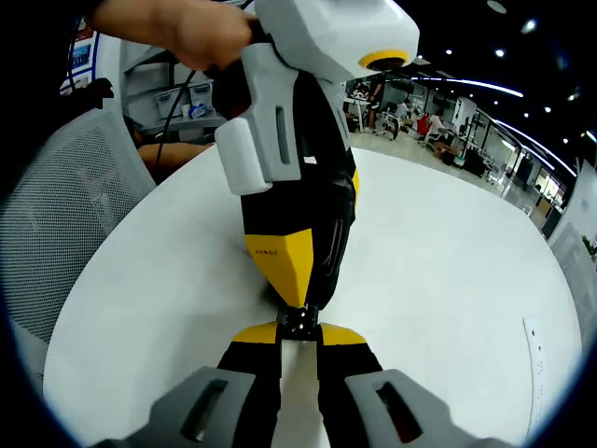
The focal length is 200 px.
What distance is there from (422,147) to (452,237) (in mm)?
4856

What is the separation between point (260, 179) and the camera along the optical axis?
2.72 inches

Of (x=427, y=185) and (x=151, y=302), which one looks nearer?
(x=151, y=302)

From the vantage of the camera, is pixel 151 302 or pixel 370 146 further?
pixel 370 146

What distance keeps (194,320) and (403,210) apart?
278mm

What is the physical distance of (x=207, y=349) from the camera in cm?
10.6

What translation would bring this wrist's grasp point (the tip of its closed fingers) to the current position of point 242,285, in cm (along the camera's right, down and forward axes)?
(-5.2, -1.8, 2.5)

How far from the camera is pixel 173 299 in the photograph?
5.11 inches

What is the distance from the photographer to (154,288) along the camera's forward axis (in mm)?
132

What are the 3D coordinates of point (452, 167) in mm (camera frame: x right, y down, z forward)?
(3155, -1325, 3095)

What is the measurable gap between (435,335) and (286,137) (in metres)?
0.179

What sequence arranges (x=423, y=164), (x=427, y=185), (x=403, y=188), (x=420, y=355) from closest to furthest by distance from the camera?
(x=420, y=355) < (x=403, y=188) < (x=427, y=185) < (x=423, y=164)

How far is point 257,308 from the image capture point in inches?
5.39

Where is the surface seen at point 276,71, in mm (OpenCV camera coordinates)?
(-12, -71, 66)

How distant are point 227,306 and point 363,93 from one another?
15.803 ft

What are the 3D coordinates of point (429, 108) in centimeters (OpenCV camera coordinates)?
(365.0, -350.3, 397.5)

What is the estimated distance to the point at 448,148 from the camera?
3199mm

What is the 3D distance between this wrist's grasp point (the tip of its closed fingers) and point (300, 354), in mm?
24

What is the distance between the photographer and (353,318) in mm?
135

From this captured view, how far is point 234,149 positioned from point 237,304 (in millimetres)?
115

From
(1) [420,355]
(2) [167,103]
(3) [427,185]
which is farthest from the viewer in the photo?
(2) [167,103]

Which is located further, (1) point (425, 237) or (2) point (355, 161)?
(2) point (355, 161)

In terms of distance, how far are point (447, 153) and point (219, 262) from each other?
4.791m

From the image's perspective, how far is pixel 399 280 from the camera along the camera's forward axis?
0.538 ft

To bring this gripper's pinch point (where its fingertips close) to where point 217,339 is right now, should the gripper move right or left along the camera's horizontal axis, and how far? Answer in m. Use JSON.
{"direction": "left", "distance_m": 0.063}

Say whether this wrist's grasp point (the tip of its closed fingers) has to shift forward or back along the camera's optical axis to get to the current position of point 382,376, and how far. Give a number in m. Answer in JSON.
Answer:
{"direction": "back", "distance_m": 0.075}

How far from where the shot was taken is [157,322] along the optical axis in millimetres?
111
